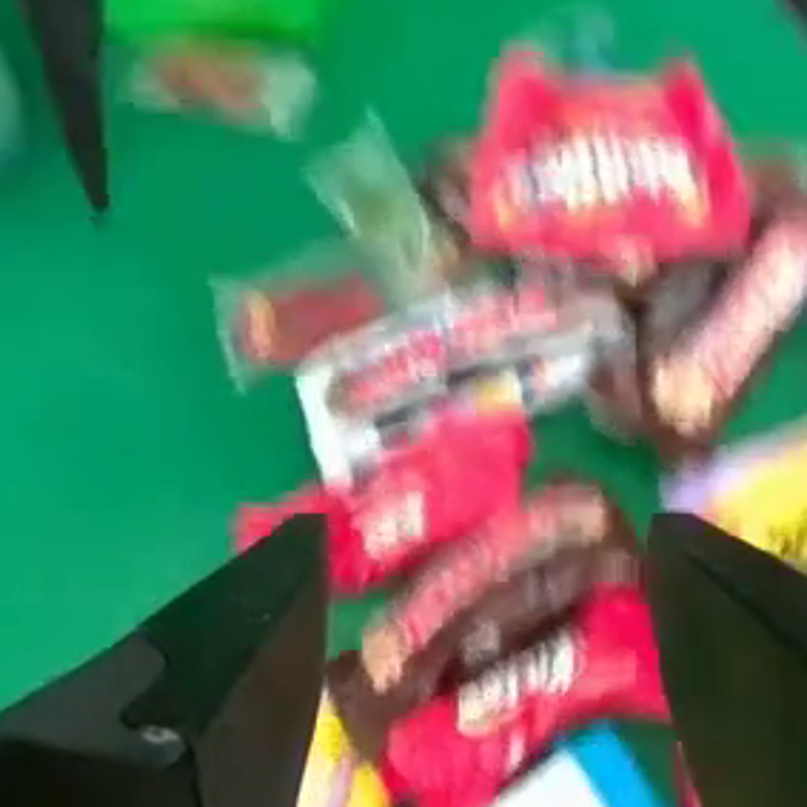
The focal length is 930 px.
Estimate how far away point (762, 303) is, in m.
0.262
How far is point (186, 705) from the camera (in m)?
0.063
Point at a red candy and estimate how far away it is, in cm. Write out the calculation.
Position in the image: (605, 172)
Edge pixels: (475, 156), (745, 176)
Size in the image = sqrt((745 - 475)**2 + (176 - 156)**2) = 271 px
Actual size ~ 8.3 cm
Depth = focal length * actual size / size in the image = 930 * 8.3 / 271 = 28.5 cm
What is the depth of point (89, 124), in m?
0.223
